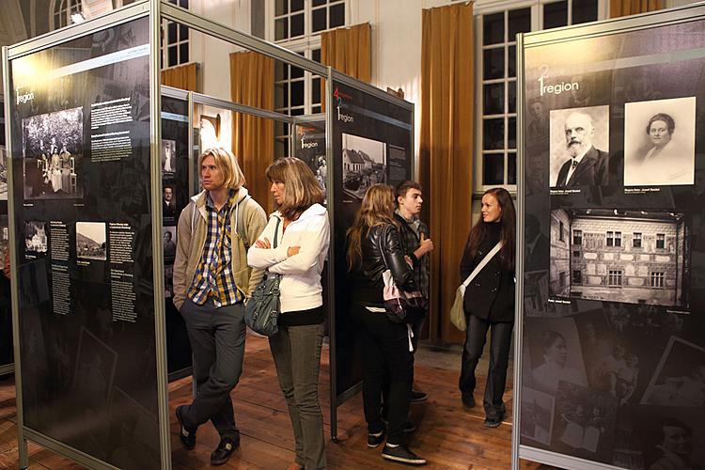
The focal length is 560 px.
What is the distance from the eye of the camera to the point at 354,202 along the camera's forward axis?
379cm

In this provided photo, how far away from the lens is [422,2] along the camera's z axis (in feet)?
19.4

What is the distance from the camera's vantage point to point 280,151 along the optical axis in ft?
24.1

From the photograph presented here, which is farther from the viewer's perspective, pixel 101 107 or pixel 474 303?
pixel 474 303

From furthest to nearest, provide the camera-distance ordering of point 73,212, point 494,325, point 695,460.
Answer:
point 494,325 > point 73,212 > point 695,460

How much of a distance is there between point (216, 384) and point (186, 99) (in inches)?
92.3

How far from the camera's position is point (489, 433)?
146 inches

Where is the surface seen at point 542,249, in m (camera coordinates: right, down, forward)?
(0.91, 0.07, 2.68)

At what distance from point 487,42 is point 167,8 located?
4.11 m

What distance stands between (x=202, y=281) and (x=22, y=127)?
1379mm

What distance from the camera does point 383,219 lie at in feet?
10.6

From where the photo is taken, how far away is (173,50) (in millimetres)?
8398

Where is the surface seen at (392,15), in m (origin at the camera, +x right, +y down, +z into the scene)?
(0.44, -2.41, 6.12)

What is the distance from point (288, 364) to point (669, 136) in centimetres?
207

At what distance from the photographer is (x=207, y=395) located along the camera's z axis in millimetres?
3006

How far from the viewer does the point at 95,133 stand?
2.71 metres

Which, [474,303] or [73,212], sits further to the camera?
[474,303]

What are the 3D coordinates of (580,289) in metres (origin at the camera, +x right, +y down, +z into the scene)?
(1.06, 0.26, 2.61)

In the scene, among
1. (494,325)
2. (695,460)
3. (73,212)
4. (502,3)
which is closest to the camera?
(695,460)

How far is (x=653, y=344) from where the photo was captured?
2.46 meters

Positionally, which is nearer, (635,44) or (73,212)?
(635,44)

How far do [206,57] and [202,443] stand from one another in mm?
5852

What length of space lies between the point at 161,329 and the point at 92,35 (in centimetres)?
144
